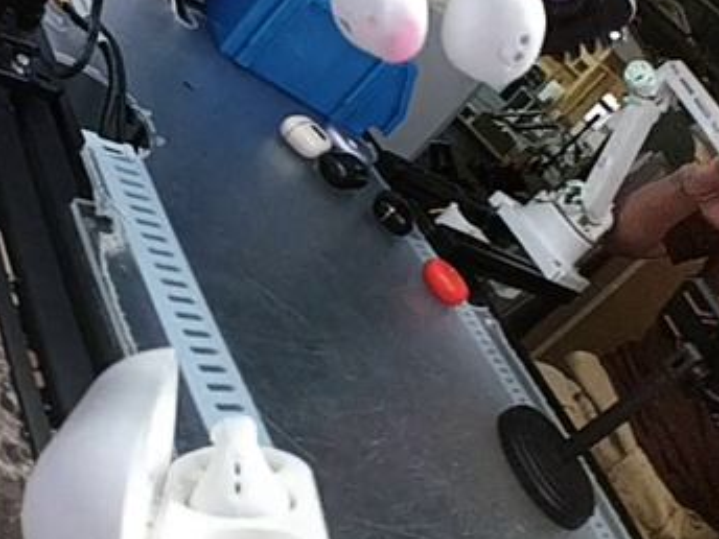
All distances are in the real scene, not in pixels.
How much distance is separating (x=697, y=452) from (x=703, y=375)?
1.247ft

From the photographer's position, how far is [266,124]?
635 mm

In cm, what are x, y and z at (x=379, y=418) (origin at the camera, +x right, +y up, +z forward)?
(1.3, -8.8, 42.1)

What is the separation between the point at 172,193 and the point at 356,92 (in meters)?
0.391

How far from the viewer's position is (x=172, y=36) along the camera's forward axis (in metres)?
0.631

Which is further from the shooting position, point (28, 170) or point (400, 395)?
point (400, 395)

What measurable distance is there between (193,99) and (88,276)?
0.921ft

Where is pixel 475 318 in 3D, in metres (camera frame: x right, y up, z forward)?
(0.110, -0.046, 0.677)

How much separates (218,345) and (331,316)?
123 millimetres

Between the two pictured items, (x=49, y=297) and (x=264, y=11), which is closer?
(x=49, y=297)

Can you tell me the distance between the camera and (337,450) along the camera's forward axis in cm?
36.6

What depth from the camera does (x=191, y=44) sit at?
0.653 meters

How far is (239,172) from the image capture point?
1.705ft

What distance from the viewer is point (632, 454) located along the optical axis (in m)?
0.856

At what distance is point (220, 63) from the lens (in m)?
0.671

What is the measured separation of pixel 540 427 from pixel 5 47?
1.576 feet

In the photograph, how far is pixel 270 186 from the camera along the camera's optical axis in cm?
54.4

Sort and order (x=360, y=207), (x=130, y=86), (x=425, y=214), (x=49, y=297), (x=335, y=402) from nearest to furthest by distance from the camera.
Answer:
1. (x=49, y=297)
2. (x=335, y=402)
3. (x=130, y=86)
4. (x=360, y=207)
5. (x=425, y=214)

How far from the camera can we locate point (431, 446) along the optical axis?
443 mm

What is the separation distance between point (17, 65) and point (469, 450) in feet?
1.255

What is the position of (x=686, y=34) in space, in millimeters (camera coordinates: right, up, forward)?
(2515, 1702, 4853)

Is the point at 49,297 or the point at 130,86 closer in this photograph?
the point at 49,297

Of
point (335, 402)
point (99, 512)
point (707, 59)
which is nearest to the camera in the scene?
point (99, 512)
